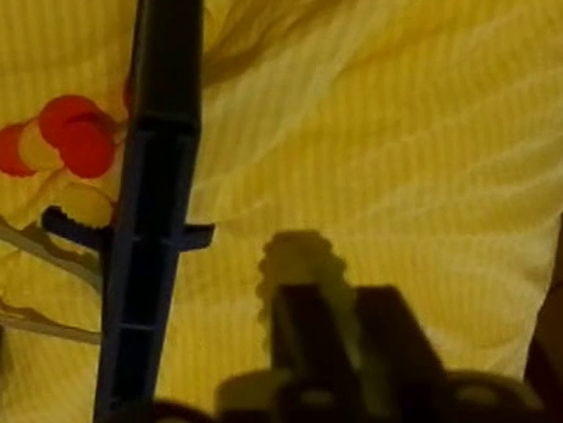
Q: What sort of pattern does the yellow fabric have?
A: Fine ribbed stripes
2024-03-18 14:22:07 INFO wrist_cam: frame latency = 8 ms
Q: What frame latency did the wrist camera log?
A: 8 ms
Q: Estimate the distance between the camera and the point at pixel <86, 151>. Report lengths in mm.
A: 536 millimetres.
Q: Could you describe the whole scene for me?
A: A wrinkled yellow cloth fills most of the view, with a long dark object running from top to bottom on the left. Beside it are some rounded red shapes and a couple of thin strips. Dark, blurry gripper parts poke in from the bottom edge.
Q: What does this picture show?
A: It shows a close view of a rumpled yellow cloth with a long dark object and some red rounded shapes on it, seen past a dark gripper.
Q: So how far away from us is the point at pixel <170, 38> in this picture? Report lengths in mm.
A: 264 millimetres.
